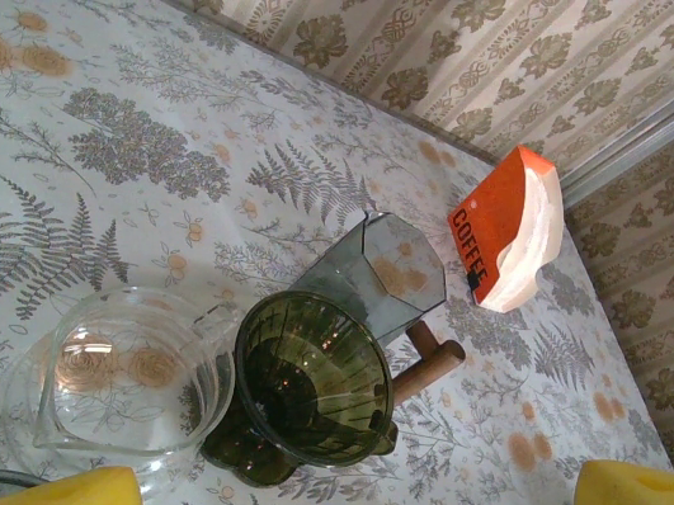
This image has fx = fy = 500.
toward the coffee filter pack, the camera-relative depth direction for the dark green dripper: farther
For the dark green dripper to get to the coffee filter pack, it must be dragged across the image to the right.
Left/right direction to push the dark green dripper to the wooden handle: right.
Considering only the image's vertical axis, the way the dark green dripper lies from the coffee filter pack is down.
